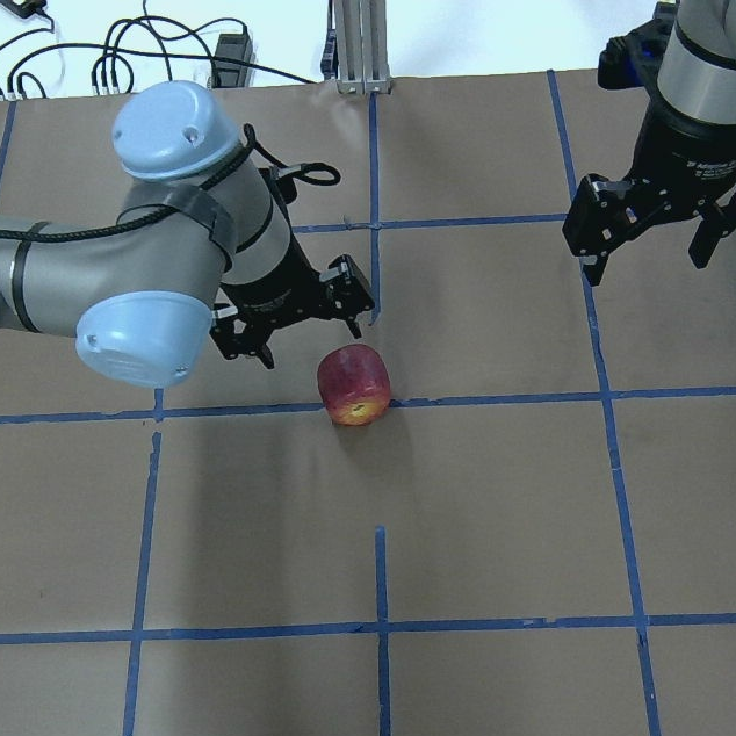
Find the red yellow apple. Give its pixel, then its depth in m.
(353, 380), 0.827 m
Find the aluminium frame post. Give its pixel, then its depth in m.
(361, 26), 0.973 m
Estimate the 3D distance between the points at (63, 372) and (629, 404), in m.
0.631
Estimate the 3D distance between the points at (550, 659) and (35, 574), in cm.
52.4
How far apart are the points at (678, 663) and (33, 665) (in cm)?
62.2
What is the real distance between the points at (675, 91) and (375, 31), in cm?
56.2
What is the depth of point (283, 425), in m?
0.878
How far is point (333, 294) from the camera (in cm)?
73.5
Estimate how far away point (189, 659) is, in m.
0.781
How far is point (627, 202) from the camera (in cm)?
59.4
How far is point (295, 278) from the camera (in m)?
0.660
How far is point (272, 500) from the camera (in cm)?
84.5
